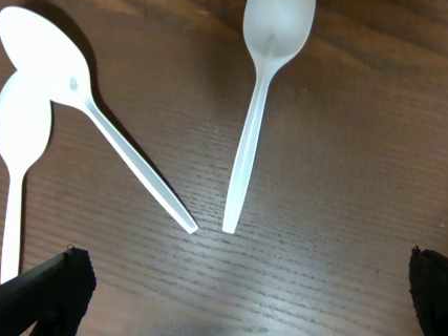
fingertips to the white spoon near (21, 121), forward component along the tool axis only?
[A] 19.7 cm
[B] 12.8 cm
[B] 12.8 cm
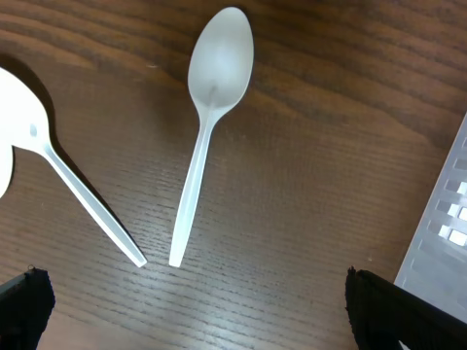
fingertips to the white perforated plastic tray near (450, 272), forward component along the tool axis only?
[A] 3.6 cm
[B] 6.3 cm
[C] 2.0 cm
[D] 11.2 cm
[B] 6.3 cm
